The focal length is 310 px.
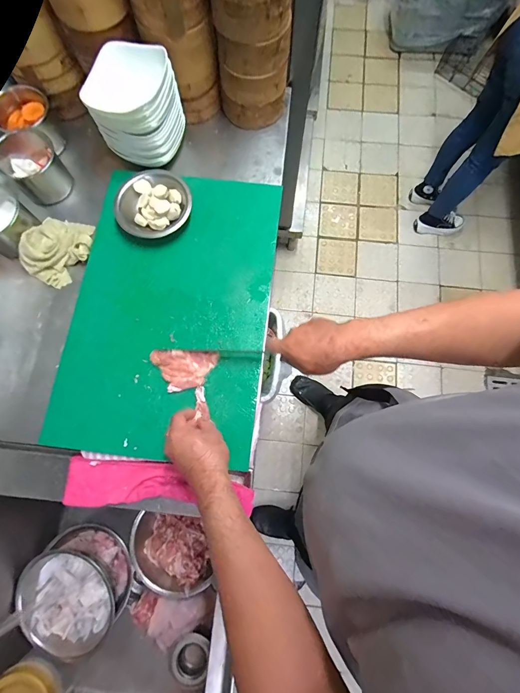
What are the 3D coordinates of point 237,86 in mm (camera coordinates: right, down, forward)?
(-47, -553, 669)

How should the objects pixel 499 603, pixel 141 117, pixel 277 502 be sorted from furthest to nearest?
pixel 277 502
pixel 141 117
pixel 499 603

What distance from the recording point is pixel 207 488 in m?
0.428

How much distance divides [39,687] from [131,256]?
0.917 m

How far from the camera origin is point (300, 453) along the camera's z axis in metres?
1.367

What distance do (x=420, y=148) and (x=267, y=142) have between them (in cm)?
140.1

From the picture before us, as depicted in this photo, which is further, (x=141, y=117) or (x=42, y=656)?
(x=42, y=656)

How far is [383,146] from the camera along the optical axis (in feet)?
5.635

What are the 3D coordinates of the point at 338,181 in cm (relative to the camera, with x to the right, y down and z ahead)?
(41.8, -87.7, 167.5)

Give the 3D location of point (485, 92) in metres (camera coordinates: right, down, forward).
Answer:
(0.770, -0.867, 1.074)

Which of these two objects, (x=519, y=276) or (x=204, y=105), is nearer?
(x=204, y=105)

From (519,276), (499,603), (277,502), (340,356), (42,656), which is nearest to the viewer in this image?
(499,603)

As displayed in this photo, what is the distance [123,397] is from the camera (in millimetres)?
583

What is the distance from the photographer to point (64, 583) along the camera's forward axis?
726 mm

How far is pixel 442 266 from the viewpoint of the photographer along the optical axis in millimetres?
1570

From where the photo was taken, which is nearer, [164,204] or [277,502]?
[164,204]

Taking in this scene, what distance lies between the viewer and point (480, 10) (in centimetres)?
160.6

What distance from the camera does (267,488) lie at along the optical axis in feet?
4.458

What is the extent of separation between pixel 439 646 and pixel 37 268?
795 mm

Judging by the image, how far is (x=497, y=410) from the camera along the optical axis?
0.230 metres

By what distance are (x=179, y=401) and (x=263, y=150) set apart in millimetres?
596

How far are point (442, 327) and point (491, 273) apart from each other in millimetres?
1503

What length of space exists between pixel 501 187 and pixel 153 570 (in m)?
2.188
